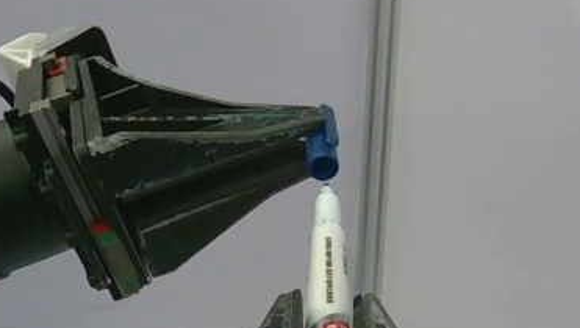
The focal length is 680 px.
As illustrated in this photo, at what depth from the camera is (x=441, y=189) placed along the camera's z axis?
0.898 metres

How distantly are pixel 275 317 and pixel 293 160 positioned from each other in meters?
0.131

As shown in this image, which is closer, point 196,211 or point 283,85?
point 196,211

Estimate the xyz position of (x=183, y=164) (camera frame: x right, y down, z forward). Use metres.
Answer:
(-0.036, 0.001, 0.237)

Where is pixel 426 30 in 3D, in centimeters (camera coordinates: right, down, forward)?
(18.1, -17.4, 89.8)

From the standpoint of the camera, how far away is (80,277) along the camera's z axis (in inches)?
28.88

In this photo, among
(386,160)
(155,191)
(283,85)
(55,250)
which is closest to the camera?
(155,191)

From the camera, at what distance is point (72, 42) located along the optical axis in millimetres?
331

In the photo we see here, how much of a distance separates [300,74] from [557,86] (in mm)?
311

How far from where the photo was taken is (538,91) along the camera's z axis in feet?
2.554

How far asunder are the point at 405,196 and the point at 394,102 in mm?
132

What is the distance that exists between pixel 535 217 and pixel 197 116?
0.624 metres

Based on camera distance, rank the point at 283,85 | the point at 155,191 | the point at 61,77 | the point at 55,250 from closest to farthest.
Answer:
the point at 155,191, the point at 55,250, the point at 61,77, the point at 283,85

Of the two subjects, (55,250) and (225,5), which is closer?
(55,250)

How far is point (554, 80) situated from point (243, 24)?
14.32 inches

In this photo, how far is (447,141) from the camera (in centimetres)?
88.3

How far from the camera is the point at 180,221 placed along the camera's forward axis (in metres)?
0.246

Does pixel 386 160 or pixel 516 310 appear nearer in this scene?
pixel 516 310

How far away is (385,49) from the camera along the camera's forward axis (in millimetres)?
942

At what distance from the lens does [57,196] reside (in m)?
0.240

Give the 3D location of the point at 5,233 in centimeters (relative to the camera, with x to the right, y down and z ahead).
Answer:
(-10.3, 2.6, 25.2)

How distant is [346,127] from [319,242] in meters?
0.760

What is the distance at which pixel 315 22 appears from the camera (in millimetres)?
873
